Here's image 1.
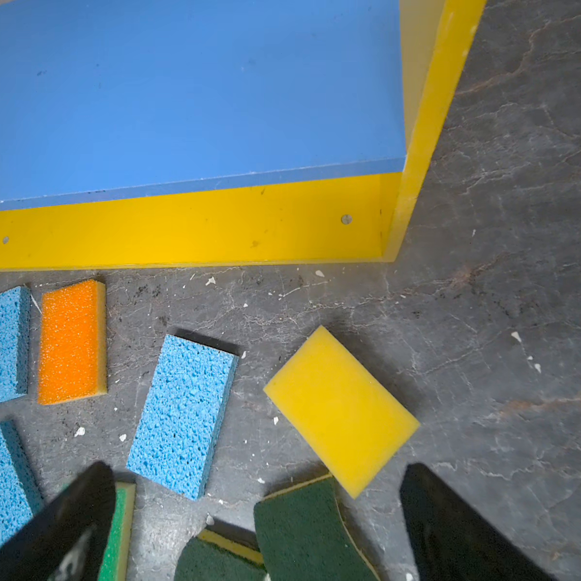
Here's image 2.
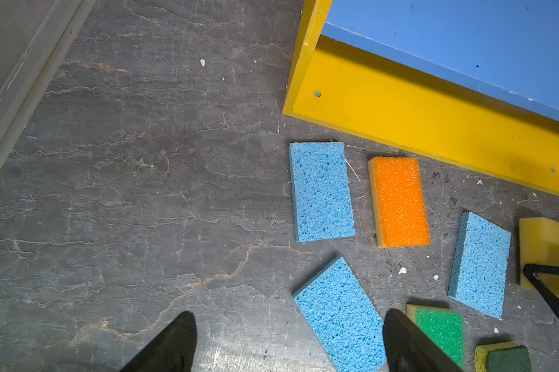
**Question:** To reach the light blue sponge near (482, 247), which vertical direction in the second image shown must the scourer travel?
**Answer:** up

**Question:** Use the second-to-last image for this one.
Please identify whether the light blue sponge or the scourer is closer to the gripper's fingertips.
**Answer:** the scourer

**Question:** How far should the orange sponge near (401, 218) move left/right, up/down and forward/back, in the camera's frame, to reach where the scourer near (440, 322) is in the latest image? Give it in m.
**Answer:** 0.04 meters right, 0.12 meters down and 0.02 meters back

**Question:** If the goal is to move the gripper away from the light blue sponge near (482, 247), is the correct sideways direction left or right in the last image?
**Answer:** left

